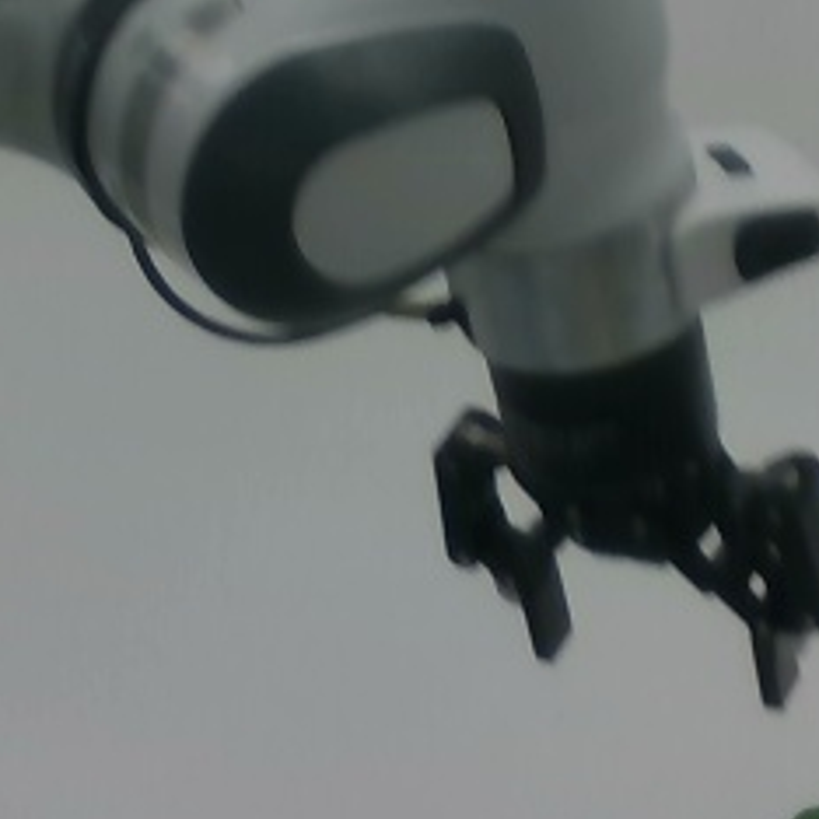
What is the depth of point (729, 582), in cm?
73.6
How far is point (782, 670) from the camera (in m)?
0.759
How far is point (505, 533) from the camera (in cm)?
80.7
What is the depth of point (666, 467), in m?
0.709
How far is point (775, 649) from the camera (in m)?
0.755
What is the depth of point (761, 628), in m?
0.744
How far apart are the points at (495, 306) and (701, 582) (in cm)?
13.9
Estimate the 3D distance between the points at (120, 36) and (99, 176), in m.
0.044
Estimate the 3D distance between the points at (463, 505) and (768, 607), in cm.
11.7
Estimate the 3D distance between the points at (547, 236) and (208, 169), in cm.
12.2
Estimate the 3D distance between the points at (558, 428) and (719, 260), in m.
0.078
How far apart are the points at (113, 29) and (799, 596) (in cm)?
30.4
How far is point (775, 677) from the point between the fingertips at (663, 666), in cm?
5.2
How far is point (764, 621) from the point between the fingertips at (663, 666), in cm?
6.9
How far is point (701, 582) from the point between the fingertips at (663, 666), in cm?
7.3
